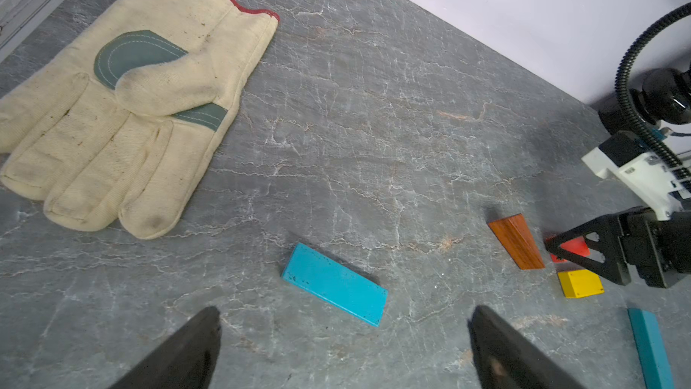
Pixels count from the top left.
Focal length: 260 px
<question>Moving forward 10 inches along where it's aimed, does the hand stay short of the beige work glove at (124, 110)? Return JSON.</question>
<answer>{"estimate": false}</answer>
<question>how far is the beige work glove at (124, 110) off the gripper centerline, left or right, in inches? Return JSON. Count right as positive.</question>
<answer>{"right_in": -6.8}</answer>
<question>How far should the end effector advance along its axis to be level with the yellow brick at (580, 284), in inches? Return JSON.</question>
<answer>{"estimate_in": 6.4}</answer>
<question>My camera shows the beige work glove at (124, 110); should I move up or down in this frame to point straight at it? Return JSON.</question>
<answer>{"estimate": "up"}</answer>
